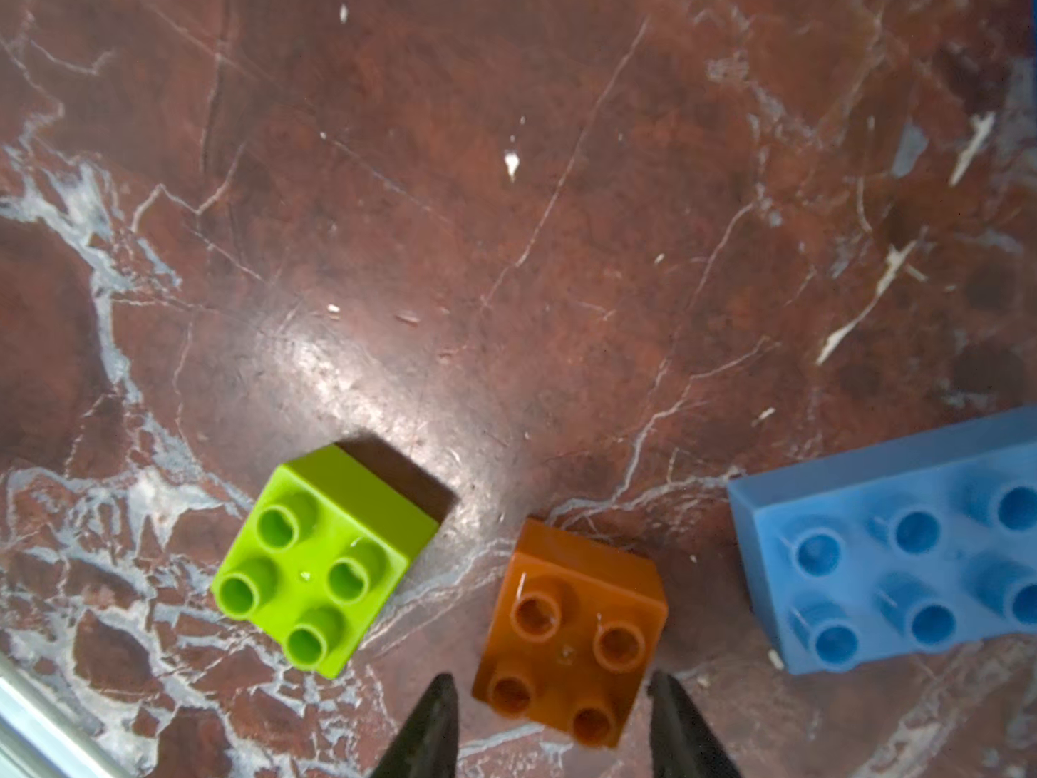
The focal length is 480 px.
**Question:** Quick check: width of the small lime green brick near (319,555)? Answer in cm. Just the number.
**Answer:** 3.0

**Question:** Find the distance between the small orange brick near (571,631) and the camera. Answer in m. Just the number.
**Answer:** 0.092

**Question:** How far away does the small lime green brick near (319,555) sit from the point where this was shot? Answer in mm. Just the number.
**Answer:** 96

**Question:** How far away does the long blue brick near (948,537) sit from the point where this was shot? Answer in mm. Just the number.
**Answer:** 84

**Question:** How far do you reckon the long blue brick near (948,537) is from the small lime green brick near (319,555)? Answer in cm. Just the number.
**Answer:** 11.7

